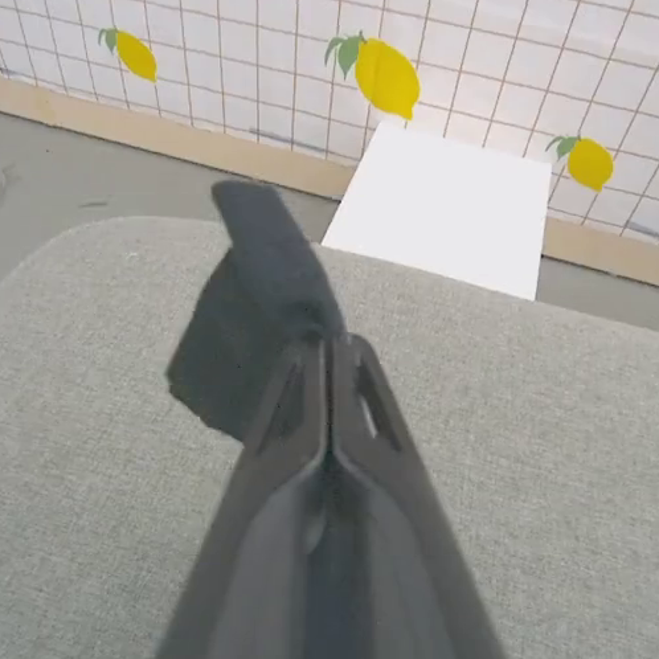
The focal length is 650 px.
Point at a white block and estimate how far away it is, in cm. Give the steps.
Pixel: (443, 204)
Edges: (351, 182), (543, 232)
Size in pixels = √((543 − 351)² + (232 − 182)²) = 198 px
Physical size ≈ 22.1 cm
Depth = focal length × physical size / size in pixels = 650 × 22.1 / 198 = 72.6 cm
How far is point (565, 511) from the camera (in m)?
0.260
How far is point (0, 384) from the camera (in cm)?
30.1
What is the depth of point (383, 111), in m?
0.821
